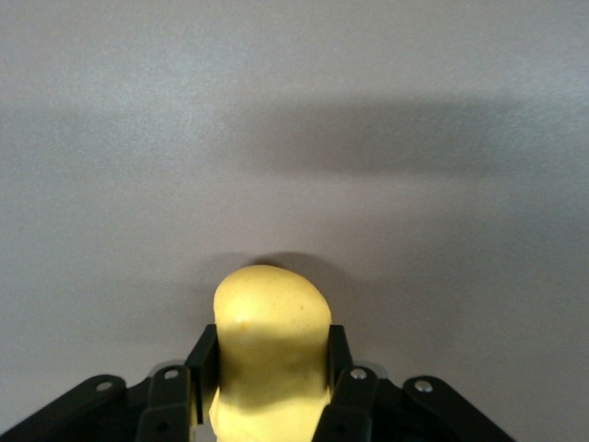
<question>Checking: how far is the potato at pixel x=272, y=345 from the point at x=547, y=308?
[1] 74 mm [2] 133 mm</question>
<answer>2</answer>
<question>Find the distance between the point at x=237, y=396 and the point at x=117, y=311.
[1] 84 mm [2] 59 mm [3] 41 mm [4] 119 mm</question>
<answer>1</answer>
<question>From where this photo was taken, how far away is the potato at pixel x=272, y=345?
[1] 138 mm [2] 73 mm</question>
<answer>1</answer>
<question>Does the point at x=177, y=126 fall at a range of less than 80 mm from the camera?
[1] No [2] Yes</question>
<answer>1</answer>
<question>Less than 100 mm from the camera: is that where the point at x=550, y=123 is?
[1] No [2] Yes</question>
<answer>1</answer>
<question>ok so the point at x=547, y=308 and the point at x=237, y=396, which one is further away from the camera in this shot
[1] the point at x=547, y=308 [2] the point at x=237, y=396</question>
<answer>1</answer>
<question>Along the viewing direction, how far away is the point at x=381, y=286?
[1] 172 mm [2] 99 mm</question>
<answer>1</answer>
